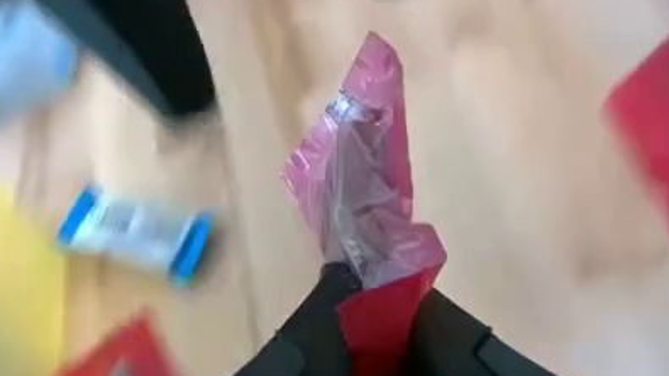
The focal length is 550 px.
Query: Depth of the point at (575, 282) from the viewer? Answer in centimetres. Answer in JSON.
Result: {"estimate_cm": 21}
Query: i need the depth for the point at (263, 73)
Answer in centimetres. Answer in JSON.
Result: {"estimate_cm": 32}
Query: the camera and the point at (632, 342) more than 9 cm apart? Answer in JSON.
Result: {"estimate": true}
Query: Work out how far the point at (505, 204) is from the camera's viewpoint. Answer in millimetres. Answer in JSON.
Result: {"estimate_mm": 235}
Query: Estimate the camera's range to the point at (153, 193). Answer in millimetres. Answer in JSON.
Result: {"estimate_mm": 300}
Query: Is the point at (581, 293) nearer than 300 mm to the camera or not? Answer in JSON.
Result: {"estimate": true}
